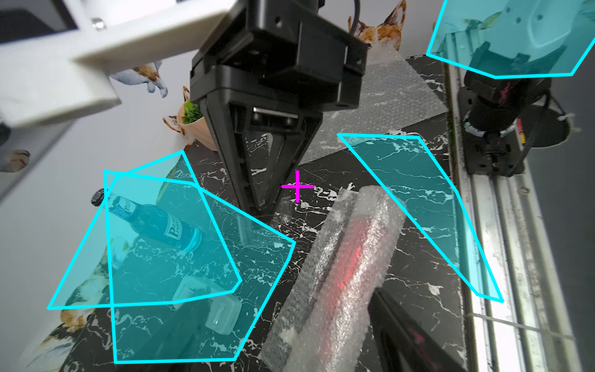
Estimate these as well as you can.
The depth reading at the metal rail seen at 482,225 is 12 inches.
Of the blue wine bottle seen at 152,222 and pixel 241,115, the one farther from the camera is the blue wine bottle seen at 152,222.
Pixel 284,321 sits 13 inches from the camera.
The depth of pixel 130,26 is 3 inches.
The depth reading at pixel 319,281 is 14 inches.
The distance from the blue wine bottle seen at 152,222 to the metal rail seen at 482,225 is 21 inches.
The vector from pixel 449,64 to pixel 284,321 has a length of 25 inches.
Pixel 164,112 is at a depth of 25 inches.
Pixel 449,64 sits 19 inches from the camera.
